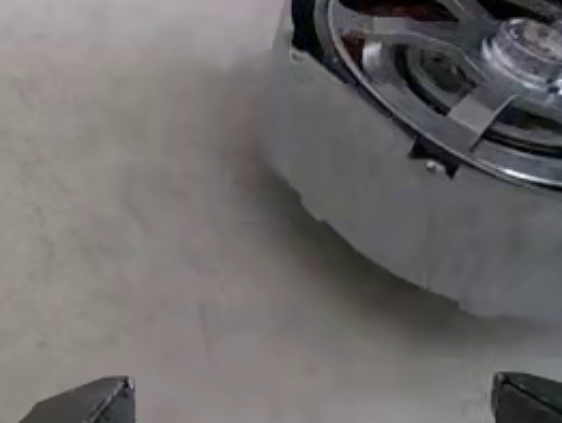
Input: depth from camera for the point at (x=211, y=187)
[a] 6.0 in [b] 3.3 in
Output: a
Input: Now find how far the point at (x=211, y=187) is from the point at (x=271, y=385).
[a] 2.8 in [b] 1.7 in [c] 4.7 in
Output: b
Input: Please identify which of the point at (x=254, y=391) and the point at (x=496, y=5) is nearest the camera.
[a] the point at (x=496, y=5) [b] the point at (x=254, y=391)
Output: b
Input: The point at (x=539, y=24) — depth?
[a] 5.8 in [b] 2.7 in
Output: a
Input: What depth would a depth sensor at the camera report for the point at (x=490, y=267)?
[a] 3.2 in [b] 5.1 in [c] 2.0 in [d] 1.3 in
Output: b
